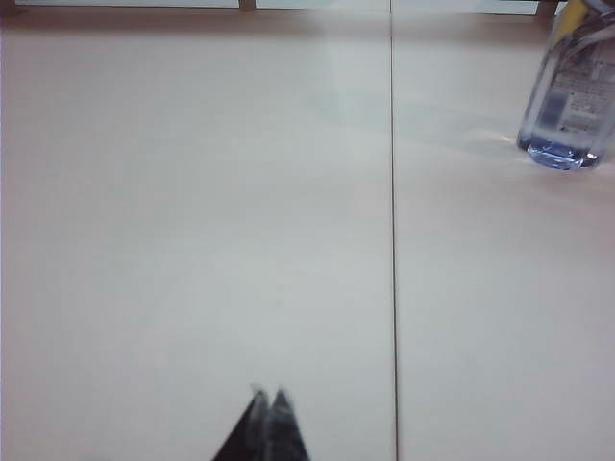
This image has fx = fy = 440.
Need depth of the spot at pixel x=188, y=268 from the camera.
That's 10 inches.
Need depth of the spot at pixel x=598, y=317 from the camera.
That's 9 inches.
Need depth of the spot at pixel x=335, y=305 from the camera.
That's 9 inches.
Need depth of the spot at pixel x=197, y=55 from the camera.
That's 20 inches.
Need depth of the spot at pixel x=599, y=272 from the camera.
That's 10 inches.
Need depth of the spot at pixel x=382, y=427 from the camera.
That's 8 inches.
